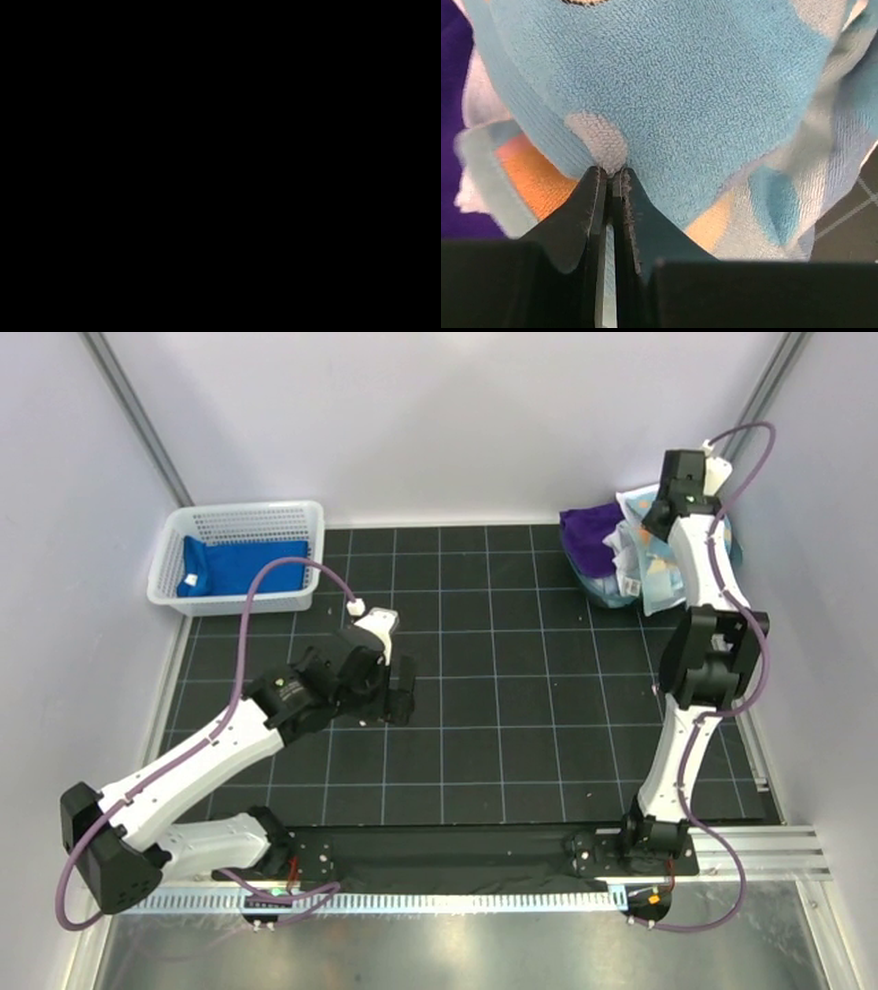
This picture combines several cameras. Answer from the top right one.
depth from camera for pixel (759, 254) 19.9 cm
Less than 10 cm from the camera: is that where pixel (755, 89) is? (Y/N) N
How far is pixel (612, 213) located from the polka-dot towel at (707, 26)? 7.7 cm
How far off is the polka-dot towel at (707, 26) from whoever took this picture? 14.8 cm
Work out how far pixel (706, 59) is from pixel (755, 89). 1.9 cm
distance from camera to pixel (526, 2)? 14.5 cm
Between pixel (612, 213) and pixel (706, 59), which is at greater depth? Pixel (706, 59)
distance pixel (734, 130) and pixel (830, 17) 5.8 cm
